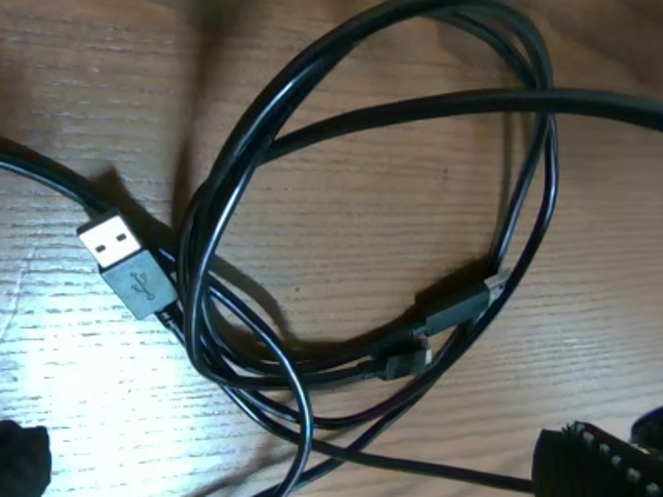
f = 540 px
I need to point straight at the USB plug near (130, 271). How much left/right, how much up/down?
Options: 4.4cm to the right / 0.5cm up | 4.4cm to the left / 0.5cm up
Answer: 4.4cm to the left / 0.5cm up
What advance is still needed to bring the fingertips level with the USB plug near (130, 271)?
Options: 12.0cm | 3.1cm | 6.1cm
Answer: 6.1cm
